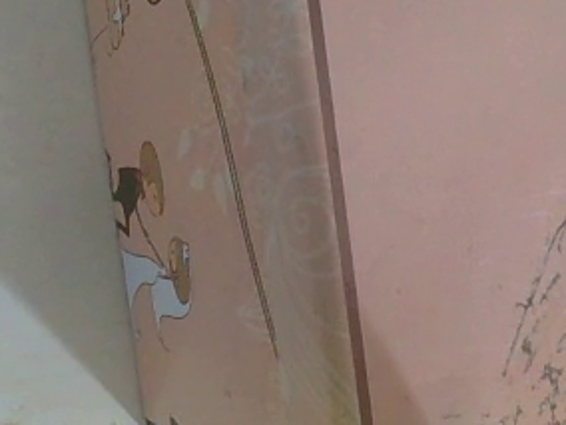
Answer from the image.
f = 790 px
### Kindly provide the distance between the spot at pixel <250, 370> and the spot at pixel <287, 140>. Give it in cm. Use a full sentence.
The Euclidean distance from the spot at pixel <250, 370> to the spot at pixel <287, 140> measures 3.6 centimeters.

### Report the depth value at the spot at pixel <293, 314>. Give it in cm. Use a full sentence.
Measured from the camera, the spot at pixel <293, 314> is 9.2 centimeters away.

### distance from camera to the spot at pixel <385, 298>? Give it in cm. Use a full sentence.
The z-distance from the camera to the spot at pixel <385, 298> is 8.9 centimeters.

### Which is at a greater distance from the camera, the spot at pixel <287, 140> or the spot at pixel <154, 286>? Use a full sentence.
For the spot at pixel <287, 140> versus the spot at pixel <154, 286>, the deeper object is the spot at pixel <154, 286>.

### In terms of depth, which comes first from the camera: the spot at pixel <32, 398> or the spot at pixel <250, 370>? Use a full sentence.
Weighing the spot at pixel <32, 398> against the spot at pixel <250, 370> for camera distance, the nearer is the spot at pixel <250, 370>.

### How far away does the spot at pixel <238, 182> sit from the point where this was shot? Give it in cm. Use a full sentence.
The distance between the lens and the spot at pixel <238, 182> is 10.2 centimeters.

### How much distance lies between the spot at pixel <385, 298> and the spot at pixel <154, 286>, point to point? Give it in cm. Use a full sentence.
The Euclidean distance from the spot at pixel <385, 298> to the spot at pixel <154, 286> measures 6.1 centimeters.

### What's the straight distance from the spot at pixel <238, 182> over to the spot at pixel <293, 314>? Give it in cm. Use a full sentence.
The 3D distance between the spot at pixel <238, 182> and the spot at pixel <293, 314> comes to 2.0 centimeters.

